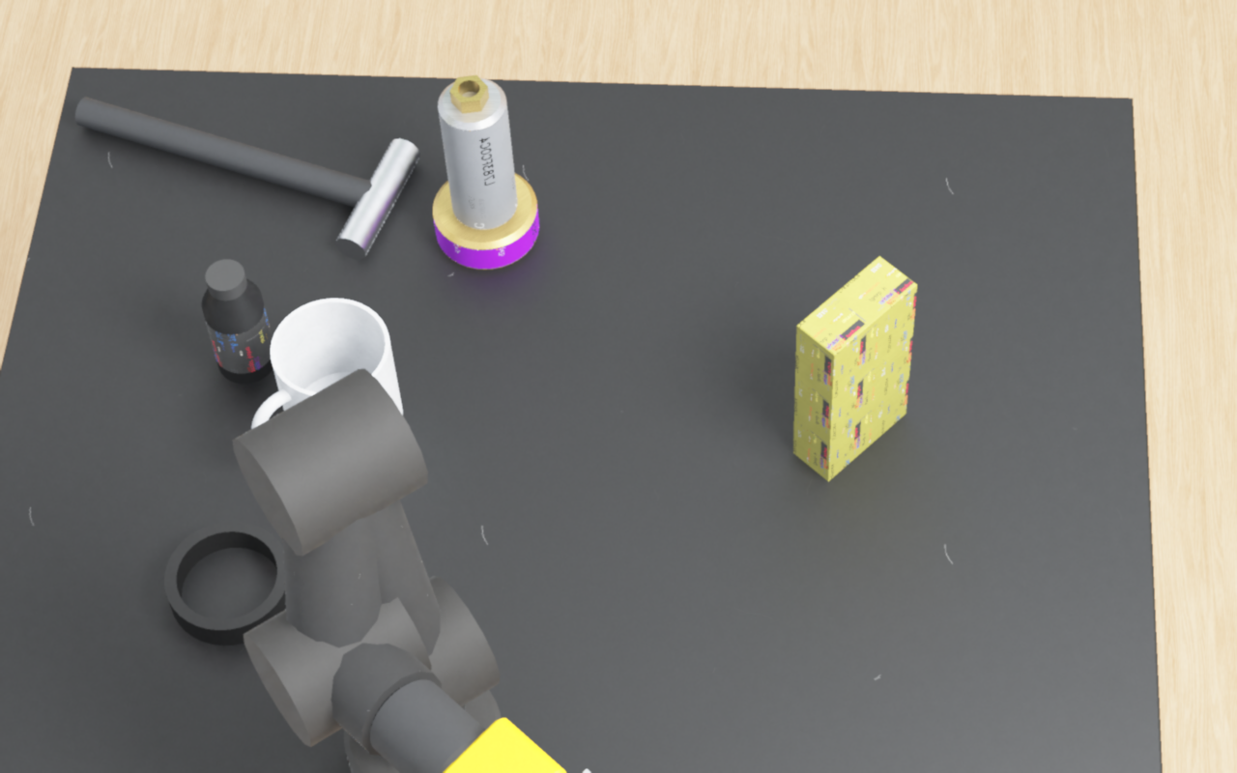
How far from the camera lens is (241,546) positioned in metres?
2.102

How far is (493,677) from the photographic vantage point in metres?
1.882

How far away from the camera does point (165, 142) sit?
2306 millimetres

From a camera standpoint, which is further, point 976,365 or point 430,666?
point 976,365

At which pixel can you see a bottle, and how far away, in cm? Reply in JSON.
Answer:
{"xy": [237, 323], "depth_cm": 212.3}

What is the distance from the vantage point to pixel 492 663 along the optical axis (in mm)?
1873

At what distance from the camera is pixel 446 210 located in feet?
7.332

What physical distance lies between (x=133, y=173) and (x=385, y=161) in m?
0.217

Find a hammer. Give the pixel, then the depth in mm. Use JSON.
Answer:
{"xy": [271, 167], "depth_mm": 2282}

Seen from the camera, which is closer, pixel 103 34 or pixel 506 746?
pixel 506 746

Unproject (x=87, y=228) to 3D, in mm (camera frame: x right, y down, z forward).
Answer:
(-440, -131, 2283)

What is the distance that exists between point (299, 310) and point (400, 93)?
12.53 inches

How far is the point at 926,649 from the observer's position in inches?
80.03

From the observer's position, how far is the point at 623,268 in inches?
88.15

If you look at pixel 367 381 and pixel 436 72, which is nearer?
pixel 367 381

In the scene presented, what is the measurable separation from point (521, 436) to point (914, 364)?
1.036 ft

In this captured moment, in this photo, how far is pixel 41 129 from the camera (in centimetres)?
344.2

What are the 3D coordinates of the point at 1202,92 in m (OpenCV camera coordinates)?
(0.722, -0.364, 3.406)

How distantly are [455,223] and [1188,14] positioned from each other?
155.0 cm
